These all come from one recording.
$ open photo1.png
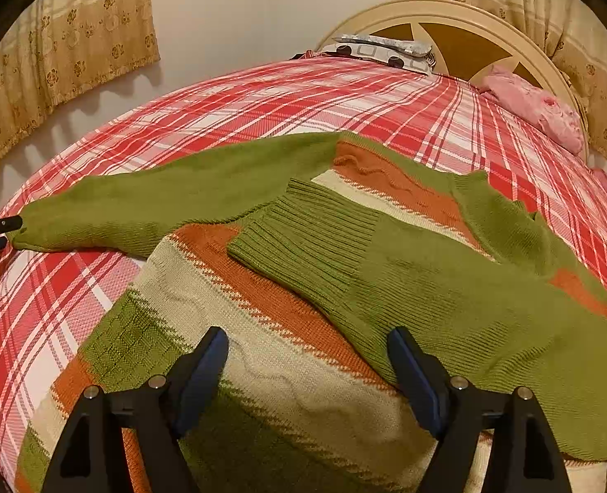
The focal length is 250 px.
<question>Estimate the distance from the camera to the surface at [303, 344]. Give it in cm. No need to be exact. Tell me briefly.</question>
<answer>Estimated at 11 cm.</answer>
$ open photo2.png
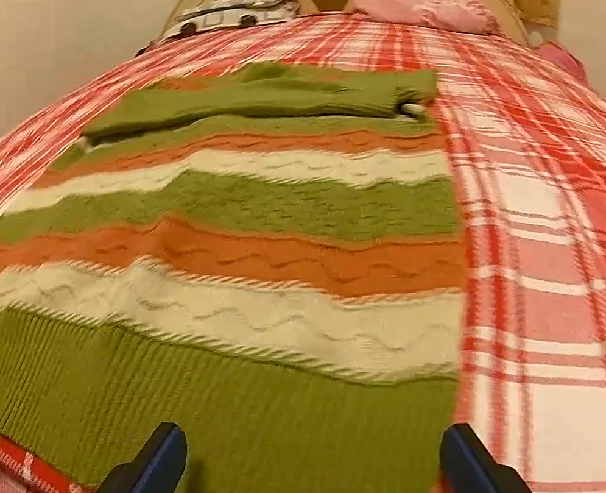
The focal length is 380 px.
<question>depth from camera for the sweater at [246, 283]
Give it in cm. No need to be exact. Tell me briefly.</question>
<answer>Close to 18 cm.</answer>
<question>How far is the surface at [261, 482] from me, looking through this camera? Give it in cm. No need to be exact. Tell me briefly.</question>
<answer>It's 11 cm away.</answer>
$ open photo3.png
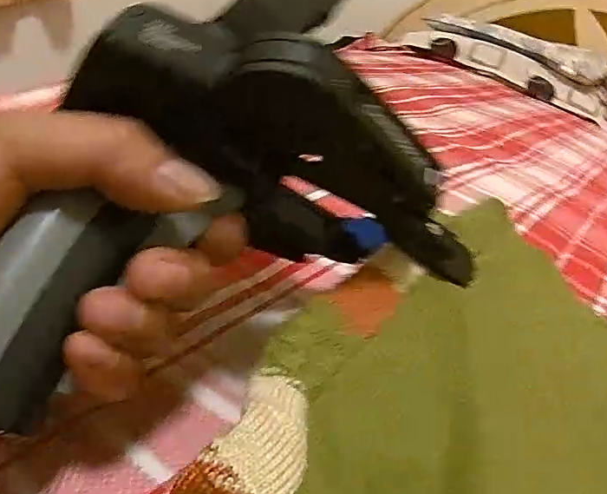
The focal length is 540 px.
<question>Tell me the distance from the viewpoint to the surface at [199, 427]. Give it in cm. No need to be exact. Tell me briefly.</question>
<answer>18 cm from the camera.</answer>
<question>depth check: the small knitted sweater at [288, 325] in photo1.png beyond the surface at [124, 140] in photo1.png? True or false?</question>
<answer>false</answer>
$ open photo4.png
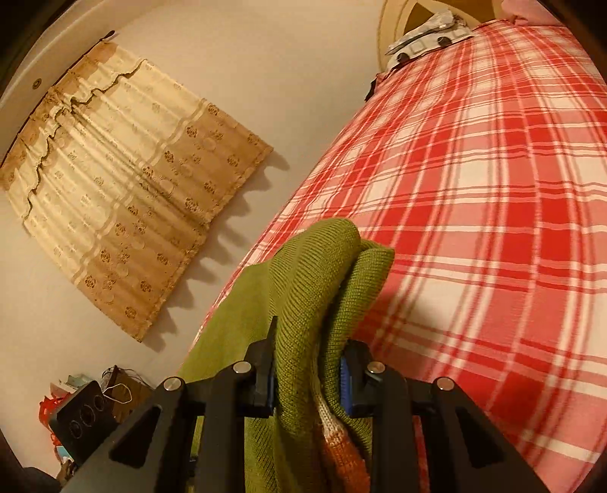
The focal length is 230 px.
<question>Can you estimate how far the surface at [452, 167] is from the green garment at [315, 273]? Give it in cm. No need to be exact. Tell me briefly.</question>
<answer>approx 25 cm</answer>
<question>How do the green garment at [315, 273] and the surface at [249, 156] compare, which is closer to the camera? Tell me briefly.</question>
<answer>That would be the green garment at [315, 273].</answer>
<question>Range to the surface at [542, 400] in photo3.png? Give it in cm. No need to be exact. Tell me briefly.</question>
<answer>Looks like 19 cm.</answer>
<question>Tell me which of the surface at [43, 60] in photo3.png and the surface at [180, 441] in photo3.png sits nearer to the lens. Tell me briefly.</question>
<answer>the surface at [180, 441] in photo3.png</answer>
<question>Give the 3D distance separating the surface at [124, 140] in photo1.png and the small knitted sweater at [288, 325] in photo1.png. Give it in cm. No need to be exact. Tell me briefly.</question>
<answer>I get 41 cm.</answer>
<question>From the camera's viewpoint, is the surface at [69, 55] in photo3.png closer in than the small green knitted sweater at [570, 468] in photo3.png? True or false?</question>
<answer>false</answer>
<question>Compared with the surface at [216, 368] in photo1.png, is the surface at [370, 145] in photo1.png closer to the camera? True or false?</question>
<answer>false</answer>
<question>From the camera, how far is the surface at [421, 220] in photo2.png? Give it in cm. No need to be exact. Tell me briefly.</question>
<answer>Approximately 19 cm.</answer>
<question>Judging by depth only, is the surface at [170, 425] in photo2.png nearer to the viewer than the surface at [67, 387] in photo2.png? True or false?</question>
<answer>true</answer>
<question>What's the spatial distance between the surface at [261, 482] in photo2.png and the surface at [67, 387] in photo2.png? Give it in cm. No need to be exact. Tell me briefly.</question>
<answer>roughly 11 cm</answer>
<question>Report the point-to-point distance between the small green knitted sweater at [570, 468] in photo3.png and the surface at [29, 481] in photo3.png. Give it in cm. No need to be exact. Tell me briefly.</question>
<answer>About 19 cm, straight-line.</answer>
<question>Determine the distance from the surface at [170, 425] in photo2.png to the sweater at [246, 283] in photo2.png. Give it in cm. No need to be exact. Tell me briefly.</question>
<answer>Somewhere around 9 cm.</answer>
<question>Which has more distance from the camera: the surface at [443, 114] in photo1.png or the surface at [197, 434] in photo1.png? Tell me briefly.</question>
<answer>The surface at [443, 114] in photo1.png, by depth.</answer>
